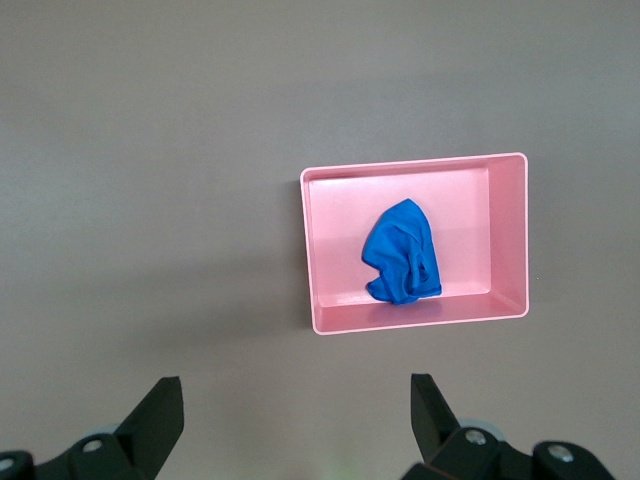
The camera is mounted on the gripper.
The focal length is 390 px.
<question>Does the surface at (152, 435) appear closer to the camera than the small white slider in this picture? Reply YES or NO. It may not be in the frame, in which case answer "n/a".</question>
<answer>n/a</answer>
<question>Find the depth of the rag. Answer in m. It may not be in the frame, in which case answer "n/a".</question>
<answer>It's 0.62 meters away.</answer>
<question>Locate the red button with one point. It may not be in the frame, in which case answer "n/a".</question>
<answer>n/a</answer>
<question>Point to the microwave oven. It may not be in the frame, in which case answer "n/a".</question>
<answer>n/a</answer>
